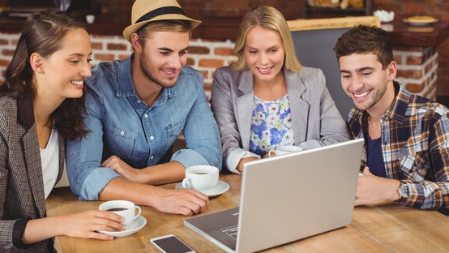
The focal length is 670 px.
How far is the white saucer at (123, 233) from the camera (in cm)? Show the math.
Endpoints: (103, 234), (145, 217)
True span ≈ 11.3 cm
Span in pixels = sqrt((145 - 103)^2 + (234 - 217)^2) = 45 px
Distance = focal length * true span / span in pixels = 670 * 11.3 / 45 = 168.2 cm
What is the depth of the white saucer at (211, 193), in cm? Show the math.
Endpoints: (175, 188), (229, 185)
True span ≈ 16.2 cm
Span in pixels = sqrt((229 - 175)^2 + (188 - 185)^2) = 54 px
Distance = focal length * true span / span in pixels = 670 * 16.2 / 54 = 201.0 cm
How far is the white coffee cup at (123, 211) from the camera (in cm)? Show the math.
Endpoints: (103, 202), (134, 220)
True span ≈ 9.4 cm
Span in pixels = sqrt((134 - 103)^2 + (220 - 202)^2) = 36 px
Distance = focal length * true span / span in pixels = 670 * 9.4 / 36 = 174.9 cm
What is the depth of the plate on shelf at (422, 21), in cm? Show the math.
Endpoints: (402, 20), (438, 20)
True span ≈ 21.4 cm
Span in pixels = 438 - 402 = 36 px
Distance = focal length * true span / span in pixels = 670 * 21.4 / 36 = 398.3 cm
